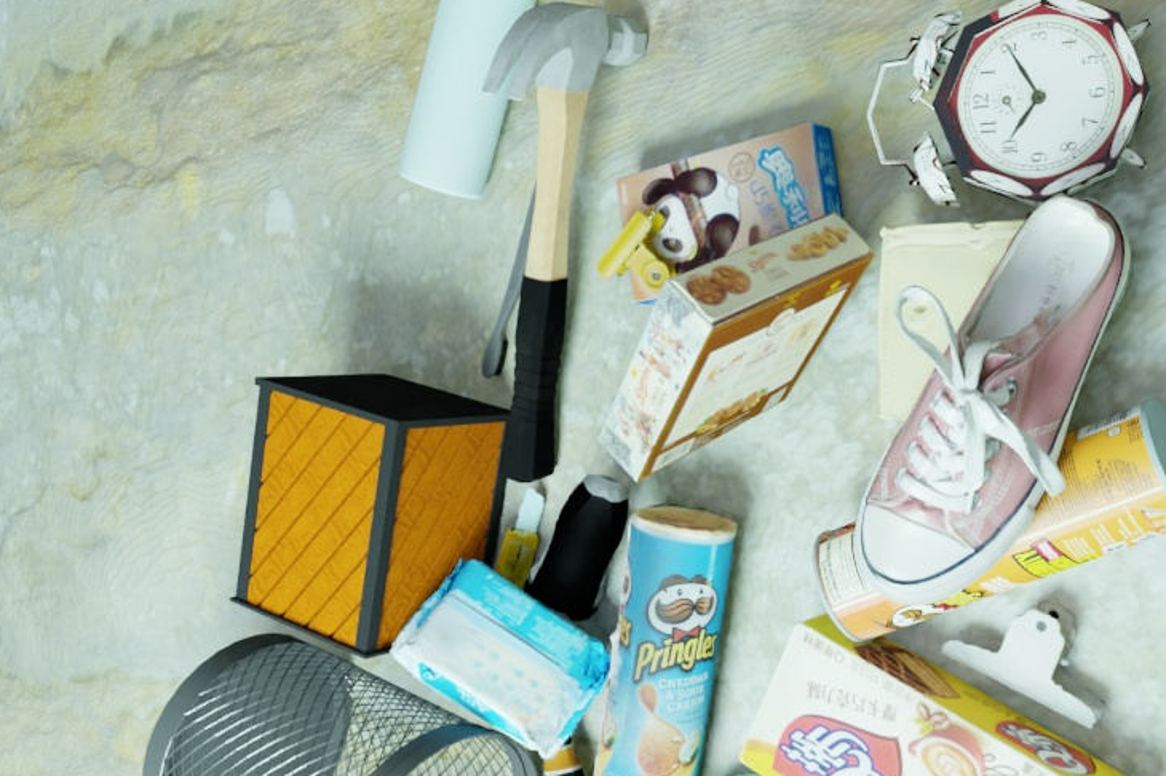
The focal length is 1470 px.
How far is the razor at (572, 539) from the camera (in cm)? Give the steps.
Edges: (614, 478), (554, 611)
Physical size across the line of sight ≈ 10.1 cm
Size in pixels = √((614 - 554)² + (611 - 478)²) = 146 px
Depth = focal length × physical size / size in pixels = 1470 × 10.1 / 146 = 101.7 cm
